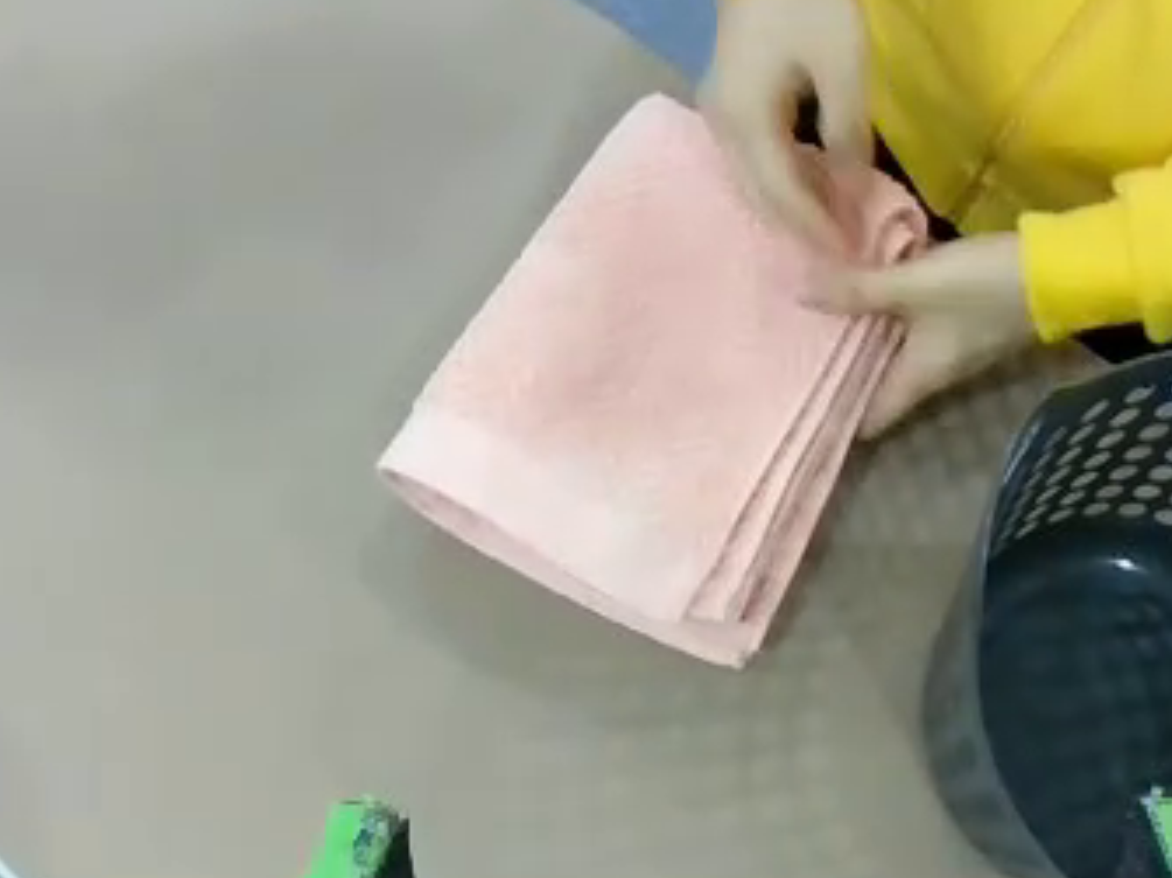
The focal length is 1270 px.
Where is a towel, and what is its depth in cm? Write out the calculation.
Location: (634, 428)
Opposite edges: (503, 280), (834, 482)
Size in the image = √((834 − 503)² + (482 − 280)²) = 388 px
True size ≈ 19.3 cm
Depth = focal length × true size ÷ size in the image = 1270 × 19.3 ÷ 388 = 63.2 cm
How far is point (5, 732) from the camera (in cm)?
60.3
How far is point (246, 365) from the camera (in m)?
0.672
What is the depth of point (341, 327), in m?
0.680
